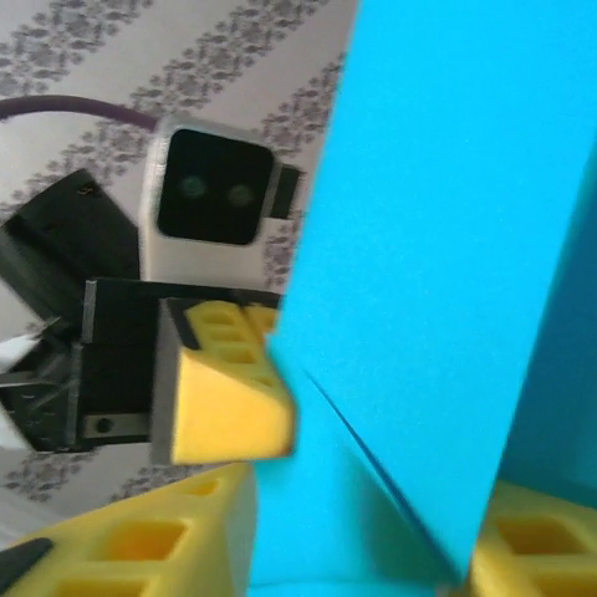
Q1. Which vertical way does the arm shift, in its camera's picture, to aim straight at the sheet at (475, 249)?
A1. up

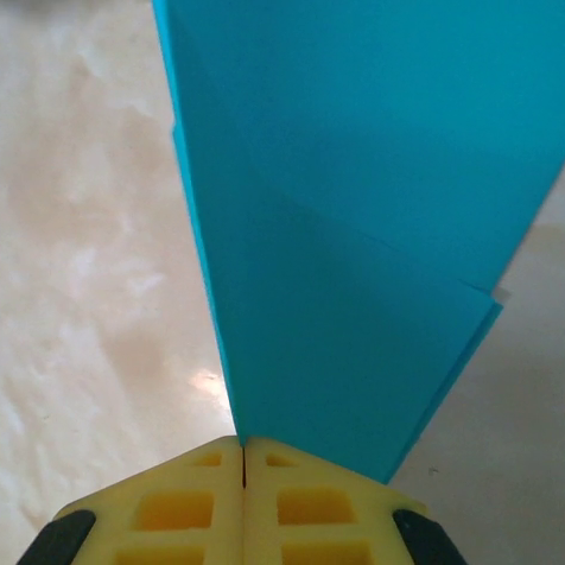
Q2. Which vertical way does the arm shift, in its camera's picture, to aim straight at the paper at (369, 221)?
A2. up

